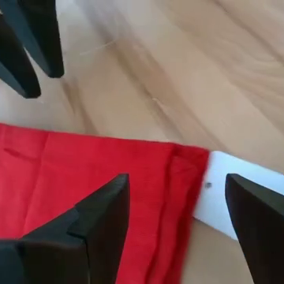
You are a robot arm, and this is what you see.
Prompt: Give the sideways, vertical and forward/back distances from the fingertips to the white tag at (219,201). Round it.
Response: Right 0.02 metres, down 0.01 metres, forward 0.01 metres

